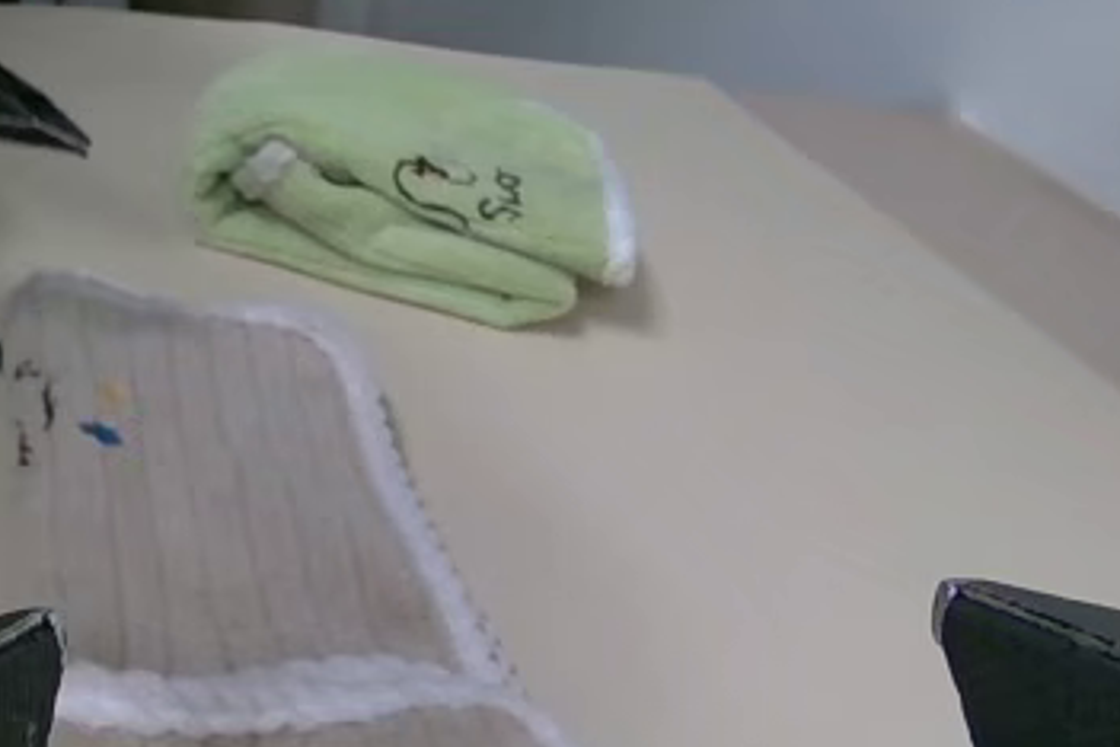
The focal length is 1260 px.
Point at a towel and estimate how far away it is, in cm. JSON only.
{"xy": [387, 177], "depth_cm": 45.0}
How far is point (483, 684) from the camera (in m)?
0.293
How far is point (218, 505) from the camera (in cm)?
33.3
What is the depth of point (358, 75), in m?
0.509
